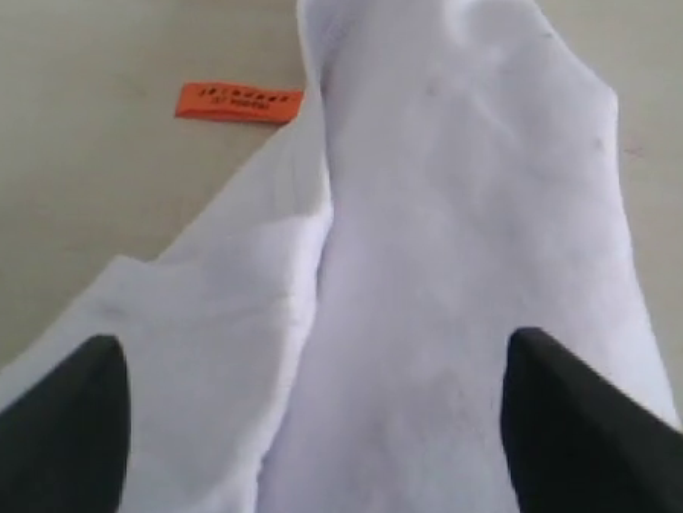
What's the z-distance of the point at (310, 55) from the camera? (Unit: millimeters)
That's 277 mm.

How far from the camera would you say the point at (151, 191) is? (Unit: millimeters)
265 mm or so.

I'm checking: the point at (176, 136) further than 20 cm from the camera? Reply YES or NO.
YES

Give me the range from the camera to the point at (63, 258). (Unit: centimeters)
Maybe 25.8 cm.

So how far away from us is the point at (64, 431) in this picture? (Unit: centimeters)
Roughly 8.6 cm from the viewpoint.

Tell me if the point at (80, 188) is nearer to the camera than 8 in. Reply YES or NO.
NO

